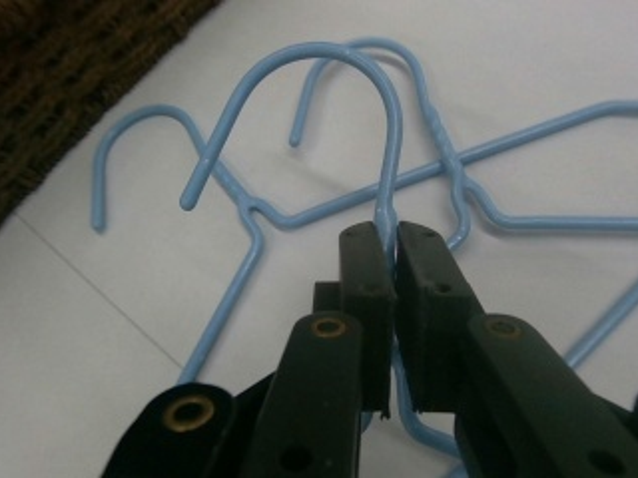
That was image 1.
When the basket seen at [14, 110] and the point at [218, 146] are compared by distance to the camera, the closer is the point at [218, 146].
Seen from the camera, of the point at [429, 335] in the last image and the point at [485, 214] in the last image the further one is the point at [485, 214] in the last image.
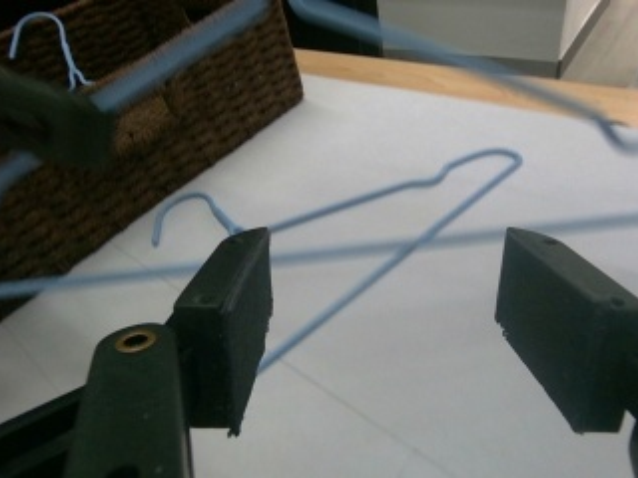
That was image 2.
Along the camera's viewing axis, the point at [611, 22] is 1771 millimeters out.
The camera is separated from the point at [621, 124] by 327 millimeters.
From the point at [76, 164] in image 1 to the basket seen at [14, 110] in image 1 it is 31 millimeters.
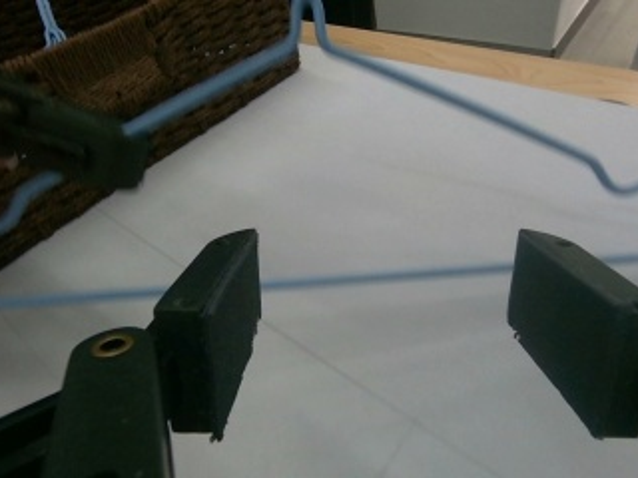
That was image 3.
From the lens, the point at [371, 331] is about 229 millimeters away.
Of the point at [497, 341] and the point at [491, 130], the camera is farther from the point at [491, 130].
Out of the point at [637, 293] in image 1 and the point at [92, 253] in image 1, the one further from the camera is the point at [92, 253] in image 1.
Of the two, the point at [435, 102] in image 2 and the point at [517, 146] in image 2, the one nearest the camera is the point at [517, 146] in image 2.
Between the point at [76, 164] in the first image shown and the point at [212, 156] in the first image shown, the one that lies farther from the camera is the point at [76, 164] in the first image shown.
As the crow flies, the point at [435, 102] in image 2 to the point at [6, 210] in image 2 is 358 millimeters.
